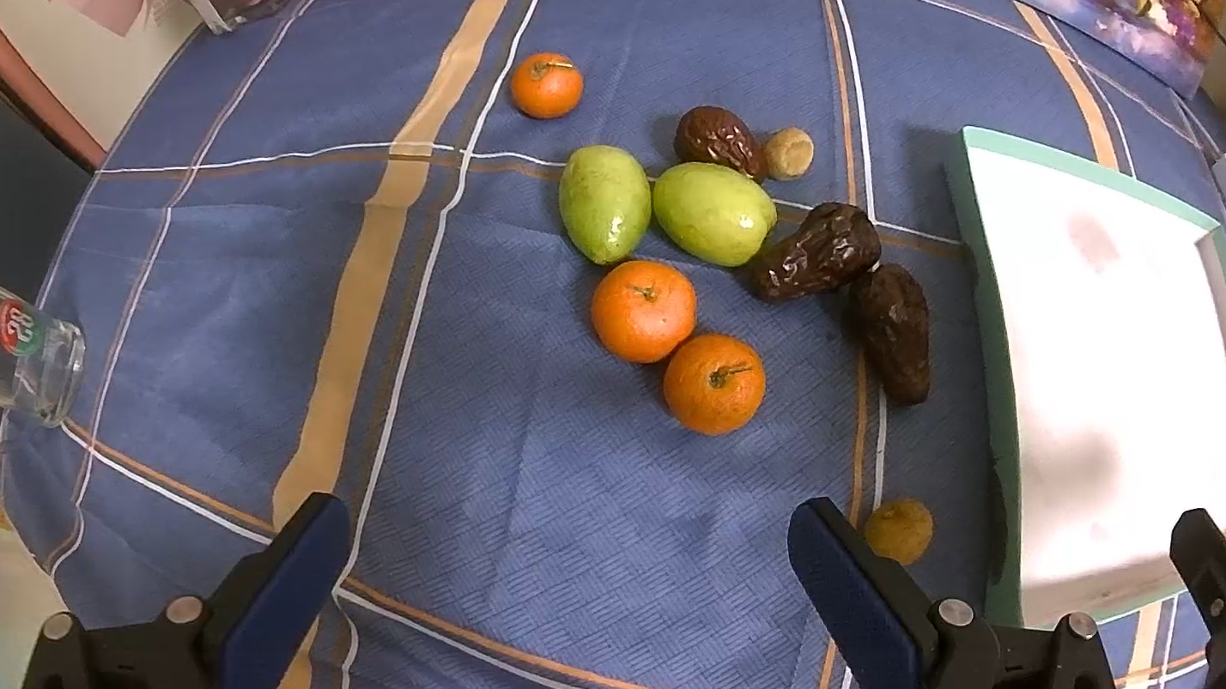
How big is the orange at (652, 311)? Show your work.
Actual span ≈ 3.7 cm
Opposite edges: (591, 311), (694, 311)
Span in the image = 694 − 591 = 103 px
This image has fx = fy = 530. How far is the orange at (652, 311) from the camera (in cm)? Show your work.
Depth = focal length × actual span ÷ span in the image = 530 × 3.7 ÷ 103 = 19.0 cm
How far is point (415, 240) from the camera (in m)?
0.239
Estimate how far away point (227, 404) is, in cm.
22.7
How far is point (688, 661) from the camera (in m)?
0.160
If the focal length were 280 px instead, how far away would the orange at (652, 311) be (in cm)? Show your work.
Depth = focal length × actual span ÷ span in the image = 280 × 3.7 ÷ 103 = 10.1 cm
